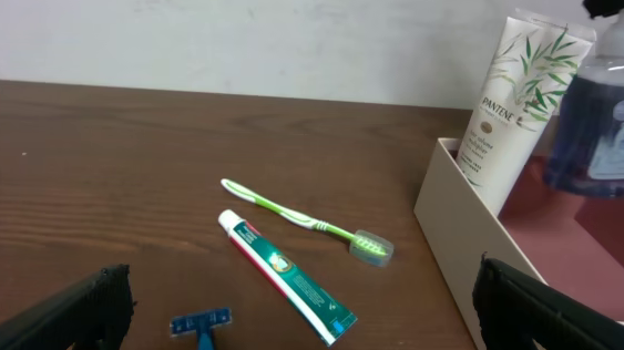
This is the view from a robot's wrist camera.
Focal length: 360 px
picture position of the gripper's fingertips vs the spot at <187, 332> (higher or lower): higher
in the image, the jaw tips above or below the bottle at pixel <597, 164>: below
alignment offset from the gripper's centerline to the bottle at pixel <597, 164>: right by 23.9 centimeters / down by 6.0 centimeters
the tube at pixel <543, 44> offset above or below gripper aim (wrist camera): up by 3.1 centimeters
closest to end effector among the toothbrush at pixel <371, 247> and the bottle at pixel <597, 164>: the toothbrush
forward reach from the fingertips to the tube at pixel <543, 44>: 18.1 centimeters
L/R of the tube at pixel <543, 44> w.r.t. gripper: right
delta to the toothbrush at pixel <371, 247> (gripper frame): right by 6.8 centimeters / down by 14.3 centimeters / forward by 17.7 centimeters
